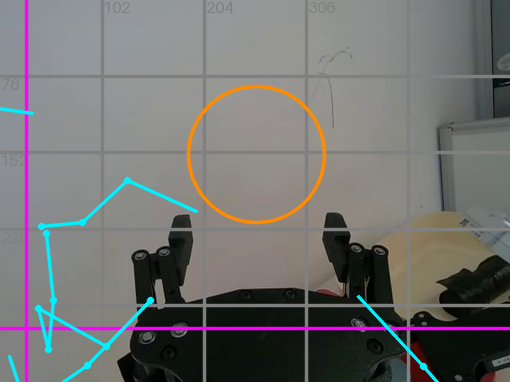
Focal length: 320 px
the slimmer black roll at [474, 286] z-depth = 0.451 m
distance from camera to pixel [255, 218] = 0.553 m
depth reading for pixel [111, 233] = 0.419 m
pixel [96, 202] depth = 0.406 m
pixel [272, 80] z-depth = 0.550 m
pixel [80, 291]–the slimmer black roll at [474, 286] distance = 0.547 m
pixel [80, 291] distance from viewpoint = 0.404 m
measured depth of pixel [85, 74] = 0.384 m
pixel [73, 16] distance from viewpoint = 0.371 m
